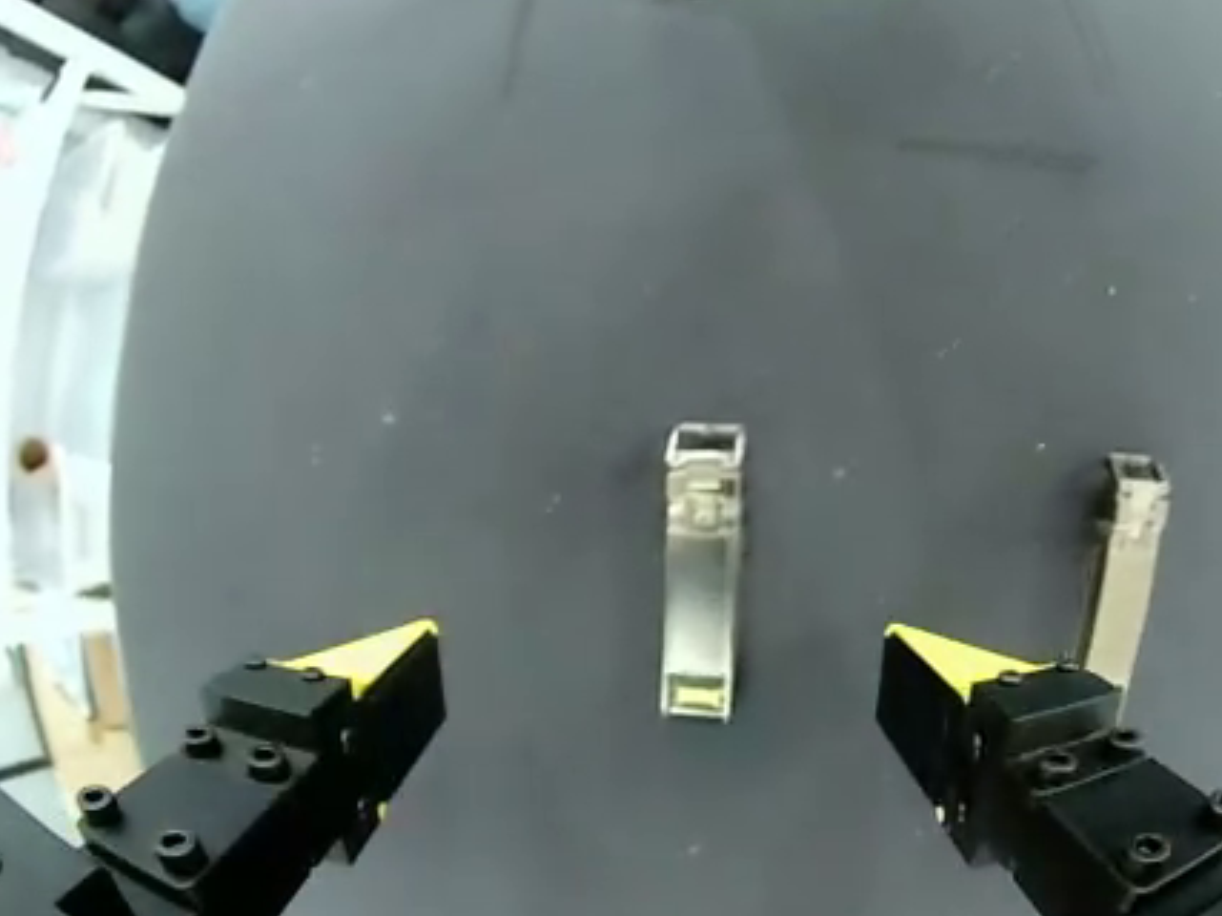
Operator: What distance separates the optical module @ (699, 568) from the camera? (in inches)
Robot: The camera is 4.7 in from the optical module @ (699, 568).
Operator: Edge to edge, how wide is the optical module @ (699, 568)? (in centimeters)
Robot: Approximately 1.5 cm.
